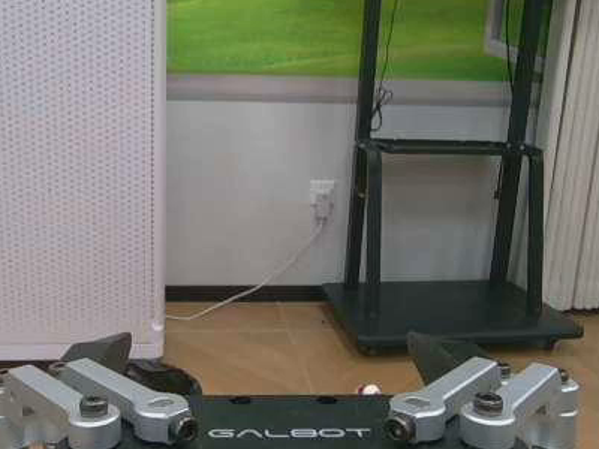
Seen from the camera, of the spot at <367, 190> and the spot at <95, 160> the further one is the spot at <367, 190>.
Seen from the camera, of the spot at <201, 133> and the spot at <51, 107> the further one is the spot at <201, 133>.
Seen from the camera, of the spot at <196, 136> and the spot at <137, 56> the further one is the spot at <196, 136>.
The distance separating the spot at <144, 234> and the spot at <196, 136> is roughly 0.57 m.
